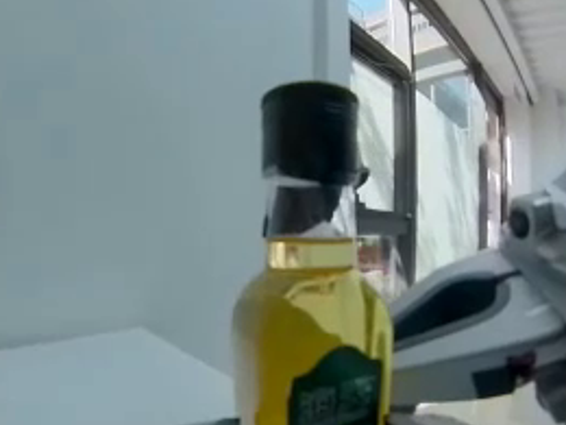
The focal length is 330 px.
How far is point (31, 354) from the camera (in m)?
0.350
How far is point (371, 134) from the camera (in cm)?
144.0
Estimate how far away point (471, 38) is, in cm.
214.0
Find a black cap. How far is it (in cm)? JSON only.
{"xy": [308, 118], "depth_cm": 10.4}
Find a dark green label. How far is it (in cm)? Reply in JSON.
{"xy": [336, 402], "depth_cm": 10.4}
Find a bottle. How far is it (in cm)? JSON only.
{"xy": [312, 328], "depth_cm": 10.2}
